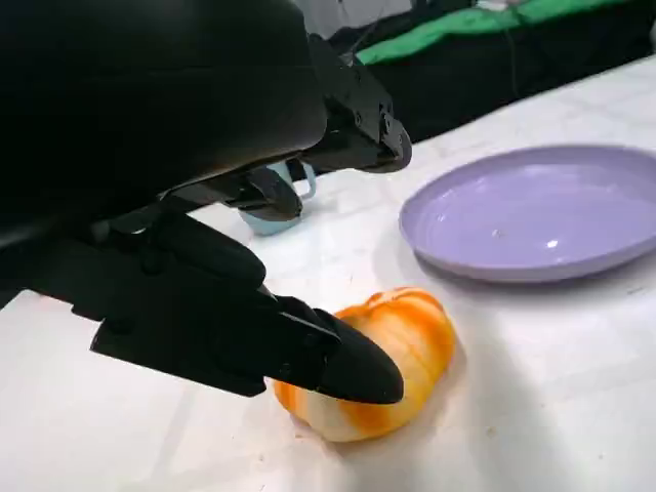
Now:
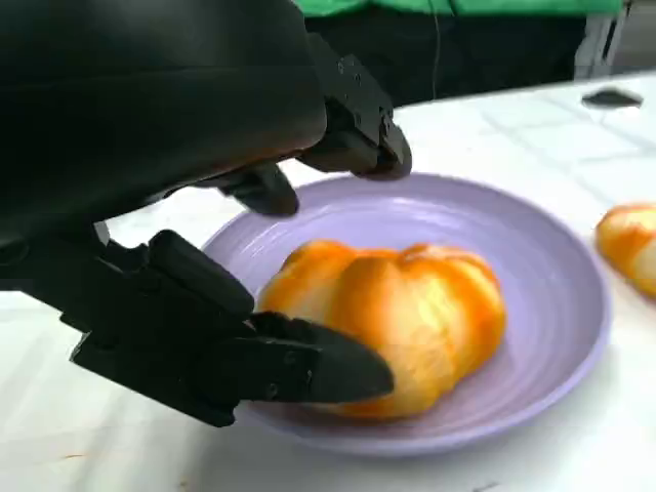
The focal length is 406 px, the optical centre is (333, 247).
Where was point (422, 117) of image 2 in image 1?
[517, 114]
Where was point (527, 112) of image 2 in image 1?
[612, 90]
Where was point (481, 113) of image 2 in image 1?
[569, 100]
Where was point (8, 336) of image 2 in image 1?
[282, 290]
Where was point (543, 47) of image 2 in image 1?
[618, 31]
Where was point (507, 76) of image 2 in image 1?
[586, 65]
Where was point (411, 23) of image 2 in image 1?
[486, 41]
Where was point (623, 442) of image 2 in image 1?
out of view
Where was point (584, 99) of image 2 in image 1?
out of view
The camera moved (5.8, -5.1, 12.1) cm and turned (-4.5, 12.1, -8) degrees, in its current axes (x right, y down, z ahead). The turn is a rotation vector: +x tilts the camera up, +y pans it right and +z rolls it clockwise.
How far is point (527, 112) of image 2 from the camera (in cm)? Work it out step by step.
Same point in image 1: (612, 90)
Lens distortion: small
Without the rotation = (612, 90) rotated by (4.5, -12.1, 8) degrees = (525, 105)
Parallax in y = 105 − 112 = -7 px, too small to triangulate
Estimated depth ≈ 43.4 cm
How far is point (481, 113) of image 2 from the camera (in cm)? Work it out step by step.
Same point in image 1: (569, 100)
Lens distortion: small
Without the rotation = (569, 100) rotated by (4.5, -12.1, 8) degrees = (489, 106)
Parallax in x = 489 − 481 = 8 px, too small to triangulate
Estimated depth ≈ 44.6 cm
